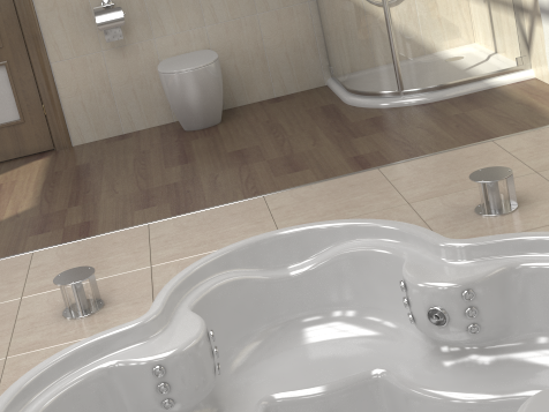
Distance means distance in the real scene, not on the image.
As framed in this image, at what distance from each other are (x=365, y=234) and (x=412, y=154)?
0.80m

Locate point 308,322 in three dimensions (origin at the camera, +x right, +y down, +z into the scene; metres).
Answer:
(0.13, 0.44, 3.89)

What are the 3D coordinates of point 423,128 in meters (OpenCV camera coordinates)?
(0.69, -0.36, 4.77)

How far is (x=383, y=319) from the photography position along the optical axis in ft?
12.4

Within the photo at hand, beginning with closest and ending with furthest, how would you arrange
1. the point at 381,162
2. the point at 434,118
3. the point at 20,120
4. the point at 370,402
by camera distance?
1. the point at 370,402
2. the point at 381,162
3. the point at 434,118
4. the point at 20,120

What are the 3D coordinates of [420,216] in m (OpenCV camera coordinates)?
(0.53, 0.04, 3.76)

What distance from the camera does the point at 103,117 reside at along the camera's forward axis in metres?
5.85

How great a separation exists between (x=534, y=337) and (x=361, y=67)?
2.25 metres

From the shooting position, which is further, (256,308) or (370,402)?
(256,308)

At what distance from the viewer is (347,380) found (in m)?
3.58

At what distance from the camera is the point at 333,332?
3.86 metres

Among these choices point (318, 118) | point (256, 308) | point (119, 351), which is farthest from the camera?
point (318, 118)

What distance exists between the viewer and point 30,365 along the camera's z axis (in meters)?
3.25

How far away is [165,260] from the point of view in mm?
3868

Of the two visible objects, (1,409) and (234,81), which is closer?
(1,409)

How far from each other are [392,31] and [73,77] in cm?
186

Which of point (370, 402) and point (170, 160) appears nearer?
point (370, 402)

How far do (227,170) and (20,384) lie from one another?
76.1 inches

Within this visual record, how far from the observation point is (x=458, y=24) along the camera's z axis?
16.7 ft

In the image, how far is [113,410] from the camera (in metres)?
3.30

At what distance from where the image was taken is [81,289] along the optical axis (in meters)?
3.51

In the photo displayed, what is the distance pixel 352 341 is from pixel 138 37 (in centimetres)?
264

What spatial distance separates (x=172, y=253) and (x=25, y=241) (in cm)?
85
